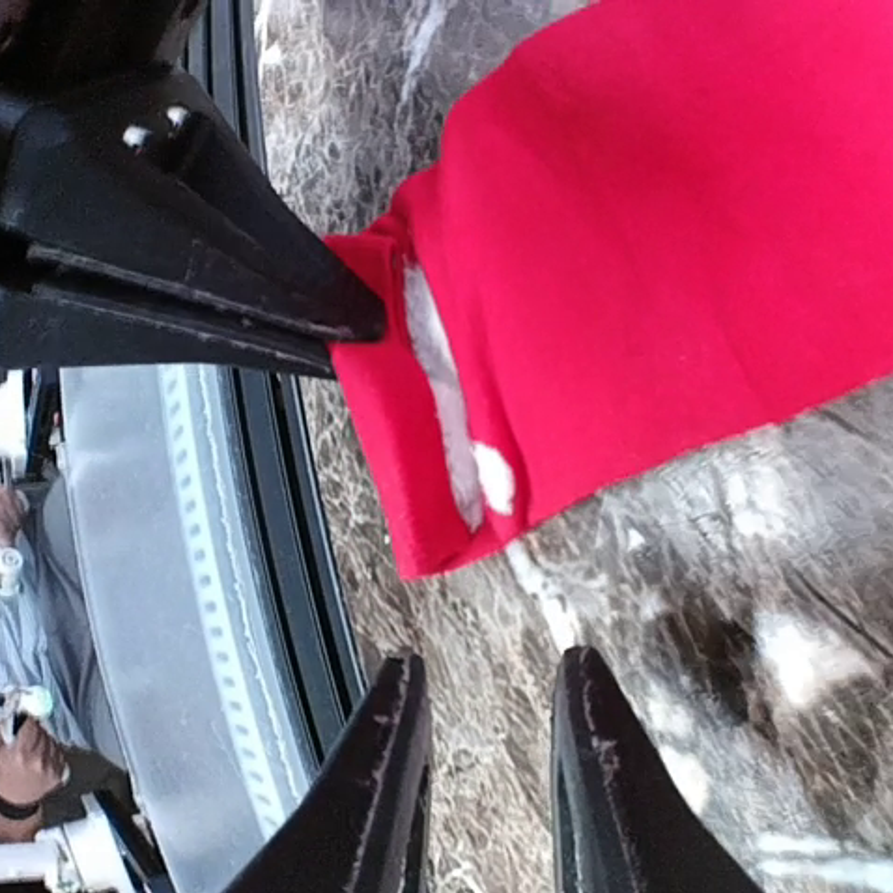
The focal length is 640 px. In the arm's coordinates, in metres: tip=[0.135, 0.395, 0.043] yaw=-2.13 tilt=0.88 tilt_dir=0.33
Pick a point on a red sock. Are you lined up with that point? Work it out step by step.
Red sock: pixel (697, 219)
Going straight down, the gripper lands at: (636, 609)
Error right in the picture ≈ 0.013 m
Error up in the picture ≈ 0.062 m
Picture right, in the arm's axes = (cos(yaw), sin(yaw)) = (cos(-2.13), sin(-2.13)) = (-0.531, -0.848)
Picture up, in the arm's axes = (-sin(yaw), cos(yaw)) = (0.848, -0.531)
Move = error right × picture right + error up × picture up = 0.013 × (-0.531, -0.848) + 0.062 × (0.848, -0.531) = (0.046, -0.044) m
New position = tip + move = (0.135, 0.395) + (0.046, -0.044) = (0.181, 0.351) m
Distance to move = √(0.046² + (-0.044)²) = 0.064 m
Lined up (within 0.02 m)? 0.064 ≥ 0.02, so no
